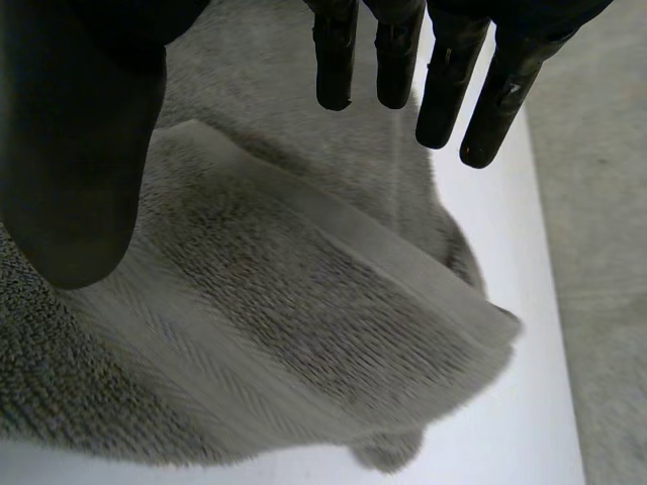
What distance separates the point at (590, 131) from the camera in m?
The point at (590, 131) is at a depth of 0.661 m.
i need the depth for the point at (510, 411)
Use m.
Looking through the camera, the point at (510, 411) is about 0.432 m away.
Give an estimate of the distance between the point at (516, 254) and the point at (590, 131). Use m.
The vector from the point at (516, 254) to the point at (590, 131) has a length of 0.296 m.
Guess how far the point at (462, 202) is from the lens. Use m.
From the viewpoint of this photo, the point at (462, 202) is 0.454 m away.
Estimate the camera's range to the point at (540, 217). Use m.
The camera sees the point at (540, 217) at a depth of 0.667 m.
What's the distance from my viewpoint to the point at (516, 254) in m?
The camera is separated from the point at (516, 254) by 0.545 m.
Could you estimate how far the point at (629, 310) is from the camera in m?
The photo places the point at (629, 310) at a depth of 0.552 m.
